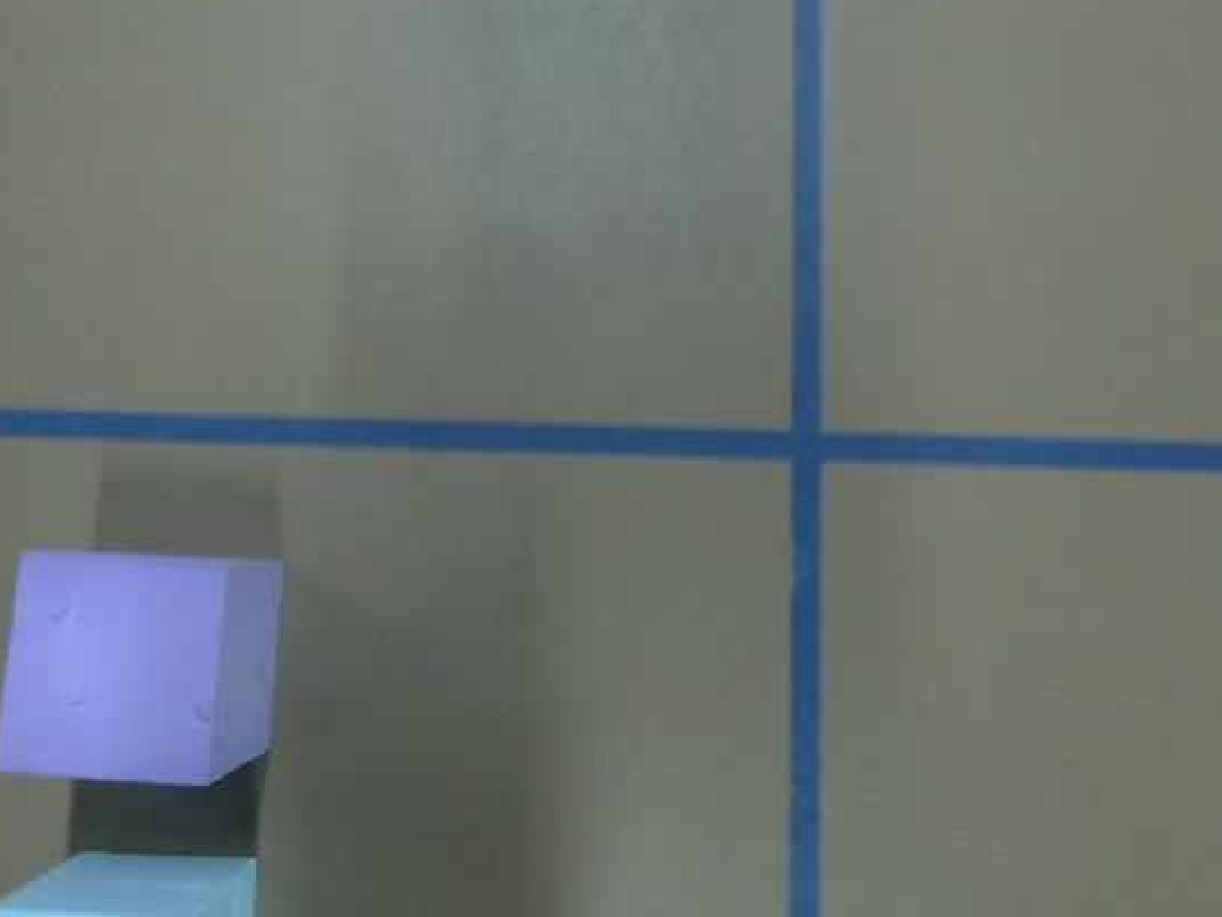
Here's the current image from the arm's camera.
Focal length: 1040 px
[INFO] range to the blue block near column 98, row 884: 31.1 centimetres
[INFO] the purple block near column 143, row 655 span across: 8.0 centimetres
